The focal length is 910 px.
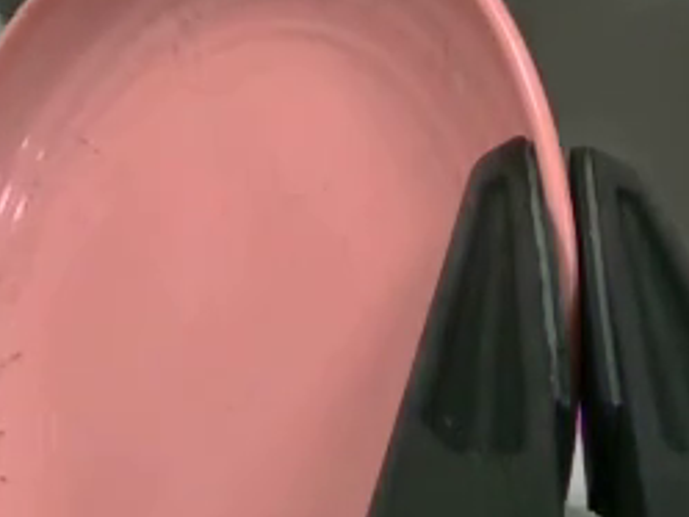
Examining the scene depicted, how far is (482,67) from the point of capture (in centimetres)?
13.0

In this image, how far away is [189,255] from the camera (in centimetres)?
18.3

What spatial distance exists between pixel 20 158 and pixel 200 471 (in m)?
0.084

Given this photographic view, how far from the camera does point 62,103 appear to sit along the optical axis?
0.204 m

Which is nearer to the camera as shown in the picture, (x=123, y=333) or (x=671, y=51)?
(x=123, y=333)

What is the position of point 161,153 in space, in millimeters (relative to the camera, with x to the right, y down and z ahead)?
(-36, -21, 189)

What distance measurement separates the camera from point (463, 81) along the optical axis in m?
0.136

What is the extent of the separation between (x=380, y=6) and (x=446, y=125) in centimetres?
2.5

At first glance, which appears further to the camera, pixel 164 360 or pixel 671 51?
pixel 671 51

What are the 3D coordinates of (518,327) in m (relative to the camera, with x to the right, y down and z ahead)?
(0.018, 0.007, 0.090)

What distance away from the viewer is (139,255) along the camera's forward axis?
0.191 meters

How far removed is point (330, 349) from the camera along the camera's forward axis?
15.6 cm

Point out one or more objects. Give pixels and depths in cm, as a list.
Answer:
- plate (186, 258): 18.3 cm

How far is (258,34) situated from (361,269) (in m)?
0.051

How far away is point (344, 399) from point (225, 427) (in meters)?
0.029

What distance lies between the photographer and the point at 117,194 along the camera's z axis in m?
0.196

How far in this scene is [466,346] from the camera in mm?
90

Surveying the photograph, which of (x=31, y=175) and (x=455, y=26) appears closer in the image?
(x=455, y=26)
